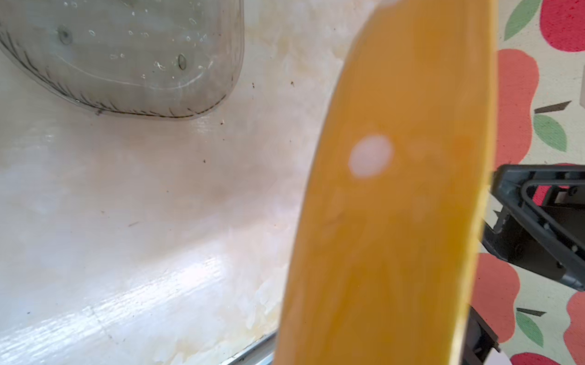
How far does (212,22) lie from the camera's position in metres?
0.248

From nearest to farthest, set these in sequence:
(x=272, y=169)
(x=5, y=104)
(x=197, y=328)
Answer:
1. (x=5, y=104)
2. (x=197, y=328)
3. (x=272, y=169)

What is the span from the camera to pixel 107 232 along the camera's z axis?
209 millimetres

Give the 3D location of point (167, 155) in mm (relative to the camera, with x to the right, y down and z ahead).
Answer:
(-88, -17, 232)

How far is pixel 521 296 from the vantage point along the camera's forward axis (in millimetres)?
532

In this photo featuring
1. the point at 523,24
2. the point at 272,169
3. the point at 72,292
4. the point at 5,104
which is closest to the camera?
the point at 5,104

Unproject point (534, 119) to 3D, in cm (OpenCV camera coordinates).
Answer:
(39.6, -9.5, 48.6)

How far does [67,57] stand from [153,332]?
0.176 metres

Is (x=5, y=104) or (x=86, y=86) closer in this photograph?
(x=5, y=104)

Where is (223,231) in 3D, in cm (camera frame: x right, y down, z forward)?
(-5.7, 4.0, 26.4)

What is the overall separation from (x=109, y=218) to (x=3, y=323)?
73mm

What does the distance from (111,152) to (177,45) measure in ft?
0.270

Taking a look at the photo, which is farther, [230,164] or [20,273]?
[230,164]

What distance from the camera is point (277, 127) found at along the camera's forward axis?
11.69 inches

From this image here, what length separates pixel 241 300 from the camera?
0.918 ft

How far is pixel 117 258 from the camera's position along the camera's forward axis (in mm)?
213

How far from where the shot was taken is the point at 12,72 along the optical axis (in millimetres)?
179

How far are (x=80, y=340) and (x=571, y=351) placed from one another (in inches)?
28.30

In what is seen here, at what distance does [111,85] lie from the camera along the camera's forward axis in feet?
0.683

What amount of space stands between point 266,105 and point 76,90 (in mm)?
138

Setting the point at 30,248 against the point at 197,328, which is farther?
the point at 197,328

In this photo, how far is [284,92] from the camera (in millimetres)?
300

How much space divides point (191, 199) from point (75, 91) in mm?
92
